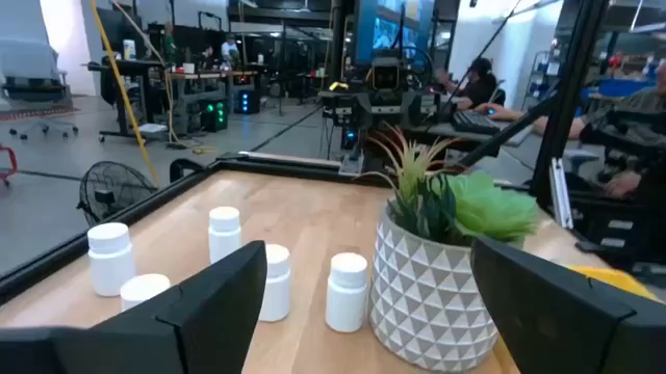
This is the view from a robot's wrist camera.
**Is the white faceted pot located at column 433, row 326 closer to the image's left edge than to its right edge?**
no

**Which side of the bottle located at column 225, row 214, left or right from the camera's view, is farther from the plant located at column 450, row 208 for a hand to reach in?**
left

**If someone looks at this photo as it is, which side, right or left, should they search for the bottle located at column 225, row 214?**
left

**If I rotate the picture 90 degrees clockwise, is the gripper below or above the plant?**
above

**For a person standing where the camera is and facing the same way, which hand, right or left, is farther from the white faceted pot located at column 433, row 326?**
left

